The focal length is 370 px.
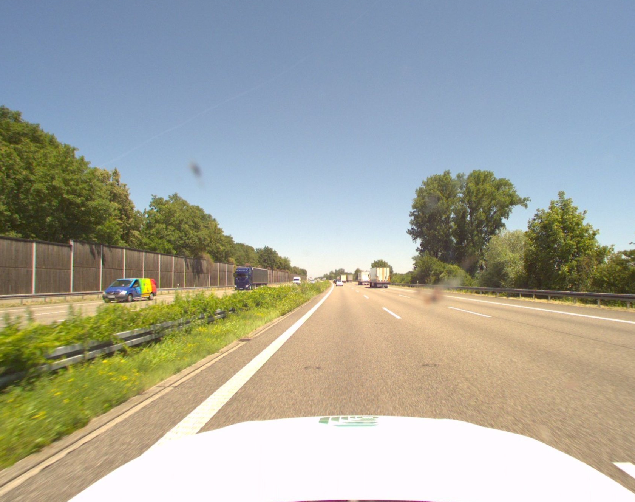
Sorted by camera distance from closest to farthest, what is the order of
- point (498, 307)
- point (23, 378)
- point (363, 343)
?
point (23, 378) < point (363, 343) < point (498, 307)

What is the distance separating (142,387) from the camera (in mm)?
5253

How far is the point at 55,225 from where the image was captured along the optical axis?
3336 cm

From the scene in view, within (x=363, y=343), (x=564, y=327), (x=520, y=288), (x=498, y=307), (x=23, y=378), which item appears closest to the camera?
(x=23, y=378)

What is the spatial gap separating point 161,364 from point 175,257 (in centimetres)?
5208

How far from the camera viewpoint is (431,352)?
24.9ft

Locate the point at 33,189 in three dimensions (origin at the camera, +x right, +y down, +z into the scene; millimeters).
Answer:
(-22346, -4663, 31331)

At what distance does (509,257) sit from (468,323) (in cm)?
2656

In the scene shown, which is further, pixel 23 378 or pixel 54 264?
pixel 54 264

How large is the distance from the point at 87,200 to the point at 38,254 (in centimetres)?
753

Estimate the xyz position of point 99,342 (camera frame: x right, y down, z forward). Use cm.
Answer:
(-349, 148, 611)

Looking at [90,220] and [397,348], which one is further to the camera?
[90,220]

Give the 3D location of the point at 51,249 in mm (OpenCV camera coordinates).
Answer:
(-22019, -3, 32432)

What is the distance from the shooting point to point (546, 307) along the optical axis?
18.2m

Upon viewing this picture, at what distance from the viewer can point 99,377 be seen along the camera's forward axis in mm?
4783

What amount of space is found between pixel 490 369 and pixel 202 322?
768 centimetres

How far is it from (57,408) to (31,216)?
35.4m

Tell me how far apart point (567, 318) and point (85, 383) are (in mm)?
15217

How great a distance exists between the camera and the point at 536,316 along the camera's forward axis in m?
14.2

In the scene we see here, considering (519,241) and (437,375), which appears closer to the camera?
(437,375)

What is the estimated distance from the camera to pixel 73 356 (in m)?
5.63

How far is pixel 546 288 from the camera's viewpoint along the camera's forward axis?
2679cm

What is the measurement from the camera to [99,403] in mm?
4413
